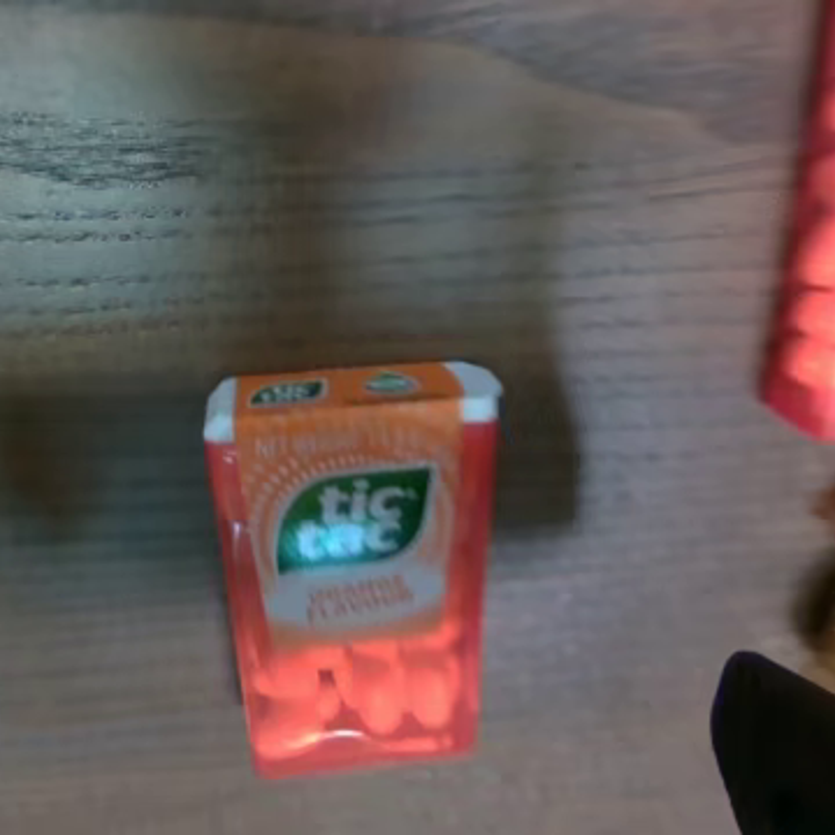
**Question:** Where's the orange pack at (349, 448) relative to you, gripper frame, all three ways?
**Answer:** Right 0.0 cm, up 2.8 cm, forward 1.6 cm.

